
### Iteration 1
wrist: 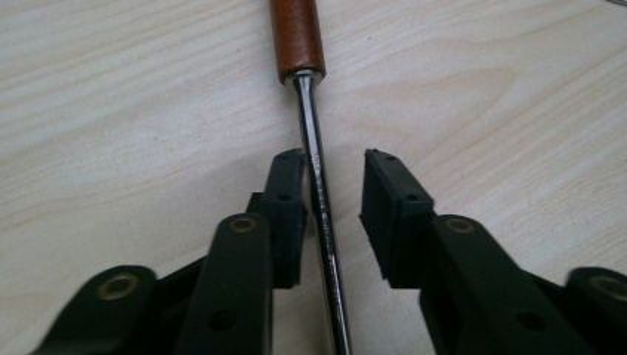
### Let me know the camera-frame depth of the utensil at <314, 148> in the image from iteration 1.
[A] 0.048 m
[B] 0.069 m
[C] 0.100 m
[C] 0.100 m


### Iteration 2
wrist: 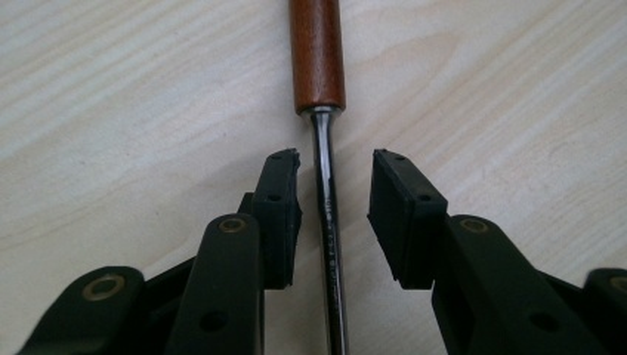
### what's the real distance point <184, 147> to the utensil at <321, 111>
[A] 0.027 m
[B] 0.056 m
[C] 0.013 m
[B] 0.056 m

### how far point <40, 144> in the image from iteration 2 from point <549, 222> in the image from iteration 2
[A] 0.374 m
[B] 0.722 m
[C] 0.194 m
[C] 0.194 m

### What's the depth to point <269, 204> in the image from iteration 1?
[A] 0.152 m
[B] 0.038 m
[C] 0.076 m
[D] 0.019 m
[C] 0.076 m

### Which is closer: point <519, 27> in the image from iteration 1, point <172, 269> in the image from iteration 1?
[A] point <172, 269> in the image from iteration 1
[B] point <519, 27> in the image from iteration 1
[A] point <172, 269> in the image from iteration 1

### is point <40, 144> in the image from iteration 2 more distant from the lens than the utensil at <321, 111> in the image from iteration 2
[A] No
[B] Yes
[B] Yes

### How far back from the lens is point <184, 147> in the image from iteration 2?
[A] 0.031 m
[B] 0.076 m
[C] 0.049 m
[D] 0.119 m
[D] 0.119 m

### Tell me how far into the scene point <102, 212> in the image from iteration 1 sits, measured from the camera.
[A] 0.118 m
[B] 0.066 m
[A] 0.118 m

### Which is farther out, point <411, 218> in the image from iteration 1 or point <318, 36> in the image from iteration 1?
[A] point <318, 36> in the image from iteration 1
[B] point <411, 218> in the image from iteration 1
[A] point <318, 36> in the image from iteration 1

